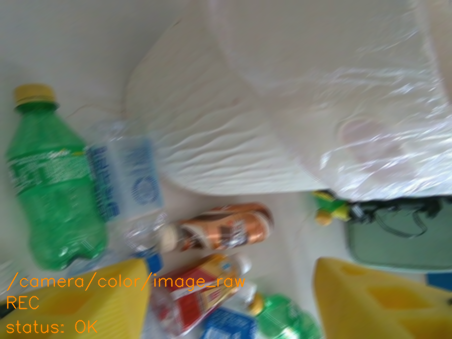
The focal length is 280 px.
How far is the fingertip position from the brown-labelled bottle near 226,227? 259 mm
